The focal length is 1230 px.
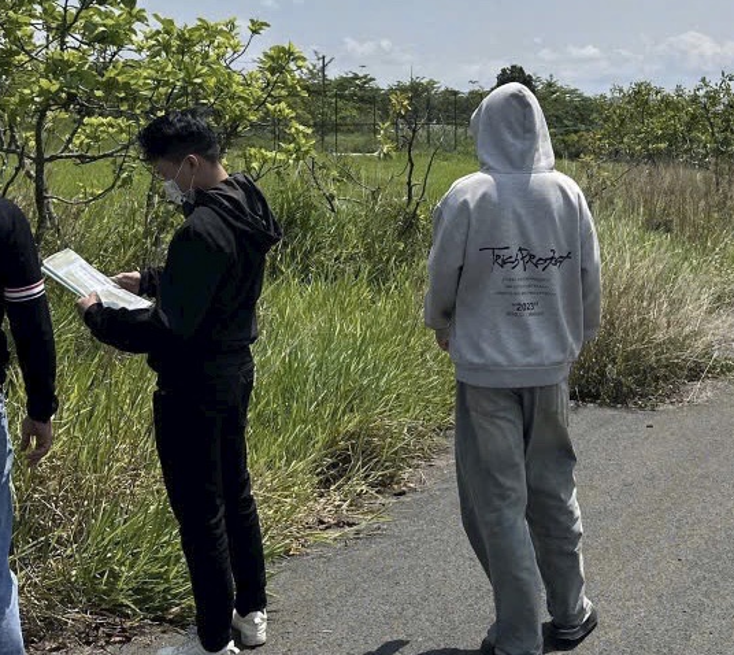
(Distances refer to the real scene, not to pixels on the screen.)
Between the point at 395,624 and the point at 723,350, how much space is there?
5.67 m

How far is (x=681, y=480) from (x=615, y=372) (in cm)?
218

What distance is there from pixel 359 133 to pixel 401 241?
469 inches

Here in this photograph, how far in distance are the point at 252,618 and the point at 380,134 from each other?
296 inches

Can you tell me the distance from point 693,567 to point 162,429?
8.11 ft

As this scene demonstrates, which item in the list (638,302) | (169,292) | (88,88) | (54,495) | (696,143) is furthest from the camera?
(696,143)

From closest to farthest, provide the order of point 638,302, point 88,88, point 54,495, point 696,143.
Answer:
point 54,495
point 88,88
point 638,302
point 696,143

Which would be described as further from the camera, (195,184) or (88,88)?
(88,88)

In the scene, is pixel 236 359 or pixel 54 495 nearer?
pixel 236 359

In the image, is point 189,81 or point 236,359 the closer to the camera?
point 236,359

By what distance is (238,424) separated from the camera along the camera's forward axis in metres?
4.08

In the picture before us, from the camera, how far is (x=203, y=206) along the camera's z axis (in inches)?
151

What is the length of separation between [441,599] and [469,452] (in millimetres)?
958

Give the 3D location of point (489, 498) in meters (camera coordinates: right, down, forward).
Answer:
(0.41, 0.58, 4.11)

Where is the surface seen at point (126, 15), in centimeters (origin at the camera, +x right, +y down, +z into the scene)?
(-123, -160, 642)

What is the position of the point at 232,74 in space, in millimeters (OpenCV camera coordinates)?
(-779, -1466, 7225)

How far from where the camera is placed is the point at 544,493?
4.23m

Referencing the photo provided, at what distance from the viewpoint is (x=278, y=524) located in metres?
5.52

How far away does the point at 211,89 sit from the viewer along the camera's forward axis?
7.10 m

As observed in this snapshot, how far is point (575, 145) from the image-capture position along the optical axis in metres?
23.5

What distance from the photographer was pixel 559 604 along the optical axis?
435 cm

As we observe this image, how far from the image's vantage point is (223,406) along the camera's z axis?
156 inches

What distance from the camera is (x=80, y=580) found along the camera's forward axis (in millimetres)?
4630
